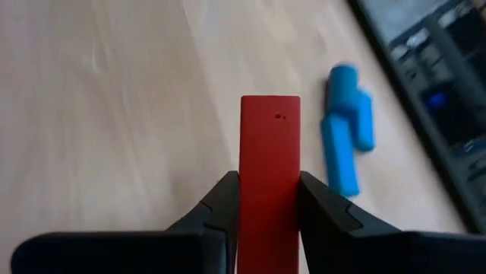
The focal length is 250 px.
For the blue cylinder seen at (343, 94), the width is 2.9 cm.
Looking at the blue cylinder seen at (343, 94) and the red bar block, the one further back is the blue cylinder.
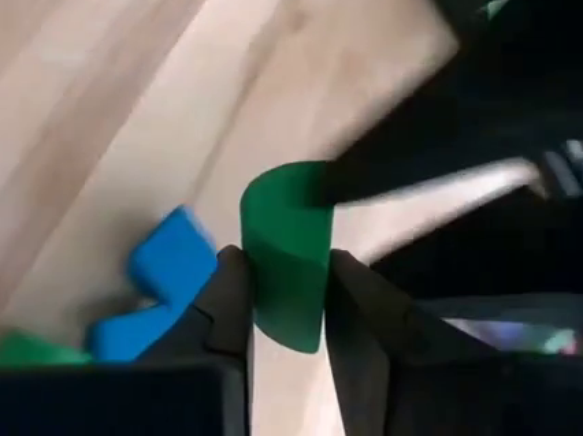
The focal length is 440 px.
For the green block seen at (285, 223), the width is 1.8 cm.
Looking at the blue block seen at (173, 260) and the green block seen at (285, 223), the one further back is the blue block.
